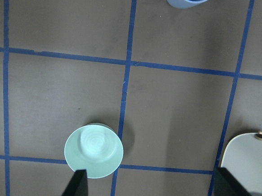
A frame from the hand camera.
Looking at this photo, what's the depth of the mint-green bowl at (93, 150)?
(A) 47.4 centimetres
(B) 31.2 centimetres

A

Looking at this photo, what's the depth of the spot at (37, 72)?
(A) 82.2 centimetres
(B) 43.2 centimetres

B

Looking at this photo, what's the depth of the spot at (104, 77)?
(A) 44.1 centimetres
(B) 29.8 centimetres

A

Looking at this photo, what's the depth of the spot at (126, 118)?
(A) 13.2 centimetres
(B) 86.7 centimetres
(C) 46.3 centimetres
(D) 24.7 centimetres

C

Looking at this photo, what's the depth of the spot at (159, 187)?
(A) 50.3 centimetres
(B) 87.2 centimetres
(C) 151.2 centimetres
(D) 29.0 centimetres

A

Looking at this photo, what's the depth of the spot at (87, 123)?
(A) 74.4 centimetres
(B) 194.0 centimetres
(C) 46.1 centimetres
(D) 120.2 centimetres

C

